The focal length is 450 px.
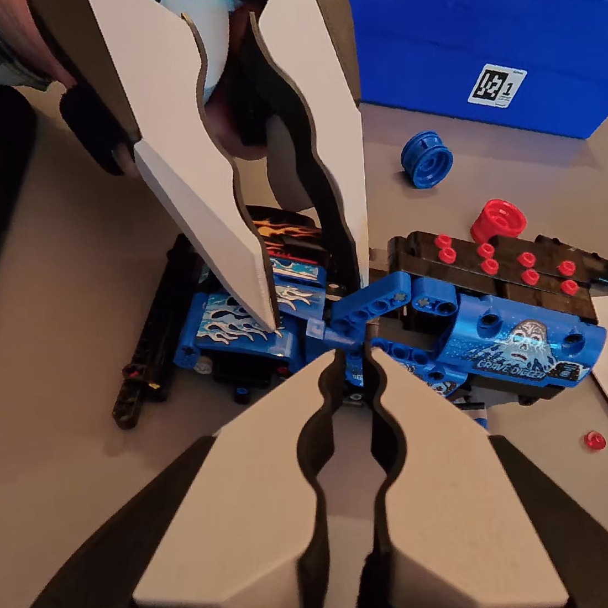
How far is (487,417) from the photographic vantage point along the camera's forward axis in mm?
217

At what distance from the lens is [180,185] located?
144 mm

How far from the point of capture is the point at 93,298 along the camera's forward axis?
22.1 centimetres

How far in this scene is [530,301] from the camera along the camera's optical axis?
0.481 ft

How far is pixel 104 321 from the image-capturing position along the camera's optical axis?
21.4 cm

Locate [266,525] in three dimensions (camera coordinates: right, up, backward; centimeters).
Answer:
(-0.6, -3.7, -6.9)

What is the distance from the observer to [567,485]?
199mm

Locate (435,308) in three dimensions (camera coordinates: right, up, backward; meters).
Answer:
(0.044, -0.003, -0.145)

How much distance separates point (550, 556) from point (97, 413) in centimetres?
17.4

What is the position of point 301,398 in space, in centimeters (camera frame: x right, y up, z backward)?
(0.0, -2.3, -10.4)

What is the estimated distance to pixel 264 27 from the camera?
16.3 cm

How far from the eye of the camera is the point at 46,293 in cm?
21.8

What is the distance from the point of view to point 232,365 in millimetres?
173
